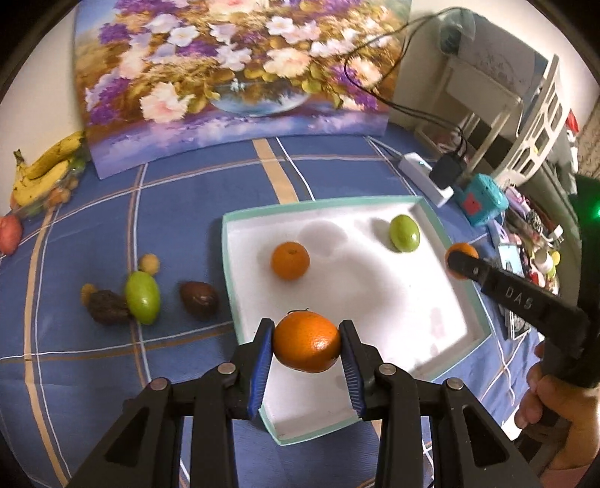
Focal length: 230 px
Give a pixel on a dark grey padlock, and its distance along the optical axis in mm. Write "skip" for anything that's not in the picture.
skip
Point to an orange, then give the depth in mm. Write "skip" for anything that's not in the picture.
(306, 341), 96 millimetres
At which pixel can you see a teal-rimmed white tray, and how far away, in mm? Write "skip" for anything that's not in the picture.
(464, 297), 261 millimetres
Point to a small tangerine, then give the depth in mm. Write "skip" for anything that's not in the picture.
(290, 261), 216 millimetres
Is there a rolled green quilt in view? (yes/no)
no
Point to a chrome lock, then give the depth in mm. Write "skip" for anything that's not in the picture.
skip
